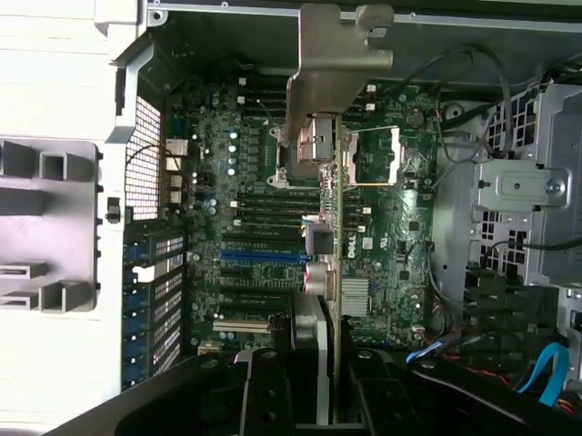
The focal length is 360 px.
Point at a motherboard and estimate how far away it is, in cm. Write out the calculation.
Pixel: (239, 185)
Endpoints: (182, 215), (432, 209)
Size in pixels = √((432 - 182)² + (215 - 209)²) = 250 px
True size ≈ 29.0 cm
Distance from the camera = focal length × true size / size in pixels = 360 × 29.0 / 250 = 41.8 cm
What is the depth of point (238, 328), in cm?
40.7
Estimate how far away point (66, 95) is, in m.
0.43
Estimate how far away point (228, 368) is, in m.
0.10
